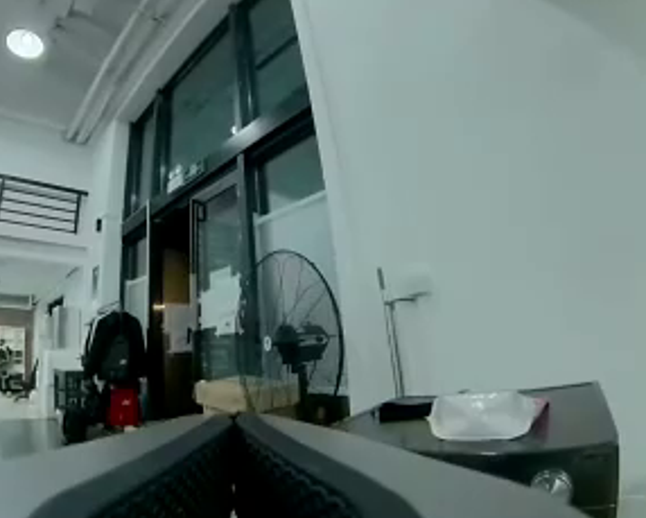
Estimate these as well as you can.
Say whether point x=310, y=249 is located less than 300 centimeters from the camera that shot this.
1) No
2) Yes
2)
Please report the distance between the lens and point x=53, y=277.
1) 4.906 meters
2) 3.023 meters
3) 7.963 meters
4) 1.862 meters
1)
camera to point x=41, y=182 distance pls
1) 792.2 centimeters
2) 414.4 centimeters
2)
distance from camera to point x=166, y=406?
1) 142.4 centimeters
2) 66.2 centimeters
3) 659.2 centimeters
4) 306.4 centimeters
4)
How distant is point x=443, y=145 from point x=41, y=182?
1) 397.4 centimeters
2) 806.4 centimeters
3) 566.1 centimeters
3)
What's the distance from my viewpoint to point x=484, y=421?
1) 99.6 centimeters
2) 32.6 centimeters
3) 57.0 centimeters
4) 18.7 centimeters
3)
